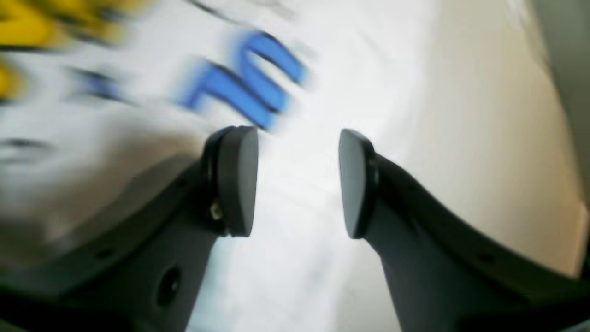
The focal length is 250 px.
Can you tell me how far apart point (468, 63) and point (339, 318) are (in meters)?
0.355

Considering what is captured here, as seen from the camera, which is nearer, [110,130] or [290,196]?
[110,130]

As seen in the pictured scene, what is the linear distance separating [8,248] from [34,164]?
0.126 ft

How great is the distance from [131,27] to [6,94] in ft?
0.208

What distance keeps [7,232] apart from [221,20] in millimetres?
155

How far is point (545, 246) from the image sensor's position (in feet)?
1.714

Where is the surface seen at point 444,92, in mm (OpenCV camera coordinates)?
(183, -91, 310)

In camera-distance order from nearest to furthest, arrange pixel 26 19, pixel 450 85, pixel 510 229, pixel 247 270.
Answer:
pixel 26 19, pixel 247 270, pixel 450 85, pixel 510 229

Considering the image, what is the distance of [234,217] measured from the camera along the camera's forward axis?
0.293 feet

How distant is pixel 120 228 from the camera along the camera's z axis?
0.206 feet

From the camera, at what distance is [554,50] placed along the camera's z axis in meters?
0.494

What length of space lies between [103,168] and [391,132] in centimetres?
23.5

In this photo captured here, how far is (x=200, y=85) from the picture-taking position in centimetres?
15.4

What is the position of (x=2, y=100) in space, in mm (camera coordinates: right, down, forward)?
(-129, -29, 109)

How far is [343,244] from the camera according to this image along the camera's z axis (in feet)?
0.742

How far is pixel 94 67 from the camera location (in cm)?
12.6

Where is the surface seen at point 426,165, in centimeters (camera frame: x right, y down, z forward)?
(15.2, -0.1, 29.4)

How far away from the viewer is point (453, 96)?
32.1 cm

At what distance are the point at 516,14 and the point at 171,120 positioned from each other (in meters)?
0.594

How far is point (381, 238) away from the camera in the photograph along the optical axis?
84mm

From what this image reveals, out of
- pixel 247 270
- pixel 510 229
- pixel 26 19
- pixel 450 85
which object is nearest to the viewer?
pixel 26 19

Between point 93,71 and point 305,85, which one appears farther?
point 305,85

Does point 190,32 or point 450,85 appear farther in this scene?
point 450,85
